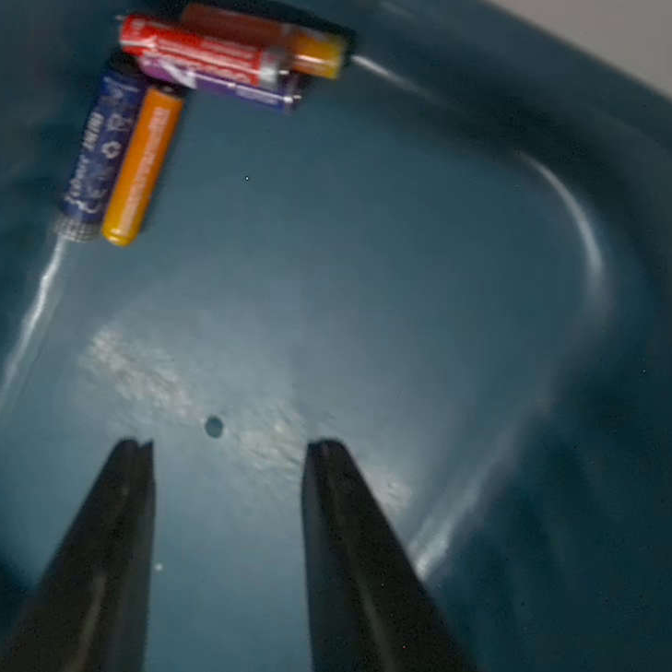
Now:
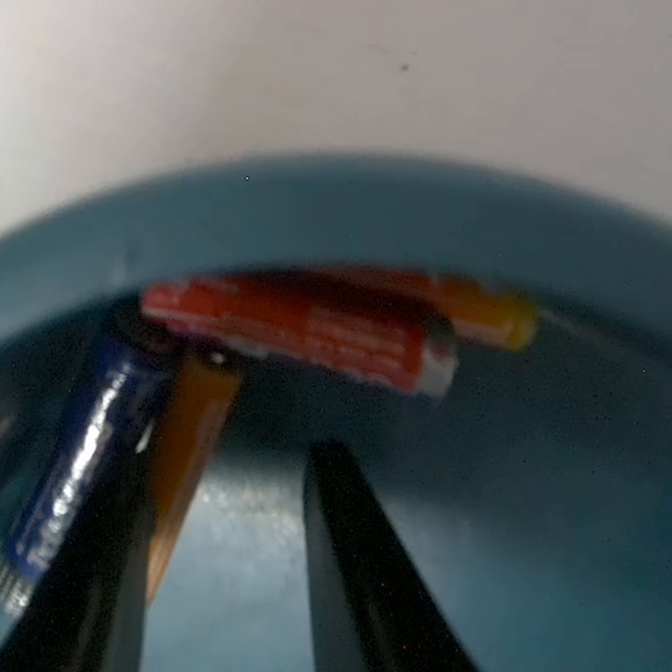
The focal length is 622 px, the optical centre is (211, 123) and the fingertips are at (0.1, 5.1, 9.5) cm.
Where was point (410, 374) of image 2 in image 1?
[255, 70]
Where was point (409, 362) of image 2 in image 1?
[254, 62]
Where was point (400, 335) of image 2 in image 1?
[251, 49]
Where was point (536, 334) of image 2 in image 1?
[344, 65]
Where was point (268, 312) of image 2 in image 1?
[183, 38]
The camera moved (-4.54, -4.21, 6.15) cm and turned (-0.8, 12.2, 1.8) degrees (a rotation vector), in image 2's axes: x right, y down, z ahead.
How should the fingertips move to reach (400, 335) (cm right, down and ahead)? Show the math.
In image 1: (251, 49)
Lens distortion: small, but non-square pixels can throw off triangulation
Estimated depth ≈ 8.4 cm
Right of the camera ≈ 2.6 cm
Down from the camera ≈ 2.7 cm
Offset = (right, down, depth) - fingertips = (2.6, 2.7, 8.4) - (0.1, 5.1, 9.5) = (2.5, -2.4, -1.1) cm
Would the fingertips close on that exact spot? no
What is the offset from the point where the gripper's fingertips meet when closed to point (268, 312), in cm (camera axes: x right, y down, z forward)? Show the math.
In image 1: (183, 38)
Lens distortion: small, but non-square pixels can throw off triangulation
Estimated depth ≈ 8.6 cm
Right of the camera ≈ 0.8 cm
Down from the camera ≈ 2.4 cm
Offset = (right, down, depth) - fingertips = (0.8, 2.4, 8.6) - (0.1, 5.1, 9.5) = (0.7, -2.7, -0.9) cm
Would the fingertips close on that exact spot? no
